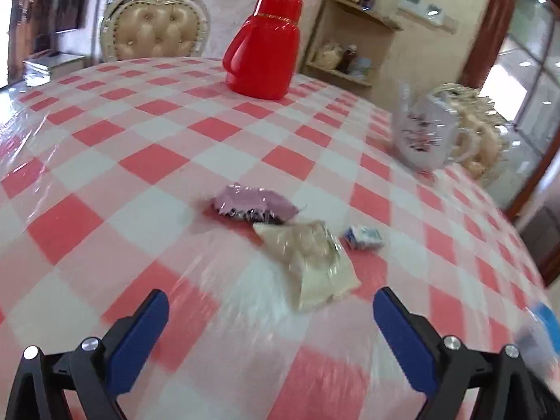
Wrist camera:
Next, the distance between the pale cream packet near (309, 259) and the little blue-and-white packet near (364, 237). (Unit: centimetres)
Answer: 6.8
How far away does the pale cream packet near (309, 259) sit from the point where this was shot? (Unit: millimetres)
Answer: 179
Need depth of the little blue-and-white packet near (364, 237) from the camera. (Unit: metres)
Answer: 0.216
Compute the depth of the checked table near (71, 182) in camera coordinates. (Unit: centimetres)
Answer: 17.8
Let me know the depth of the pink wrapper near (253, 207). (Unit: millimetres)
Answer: 196
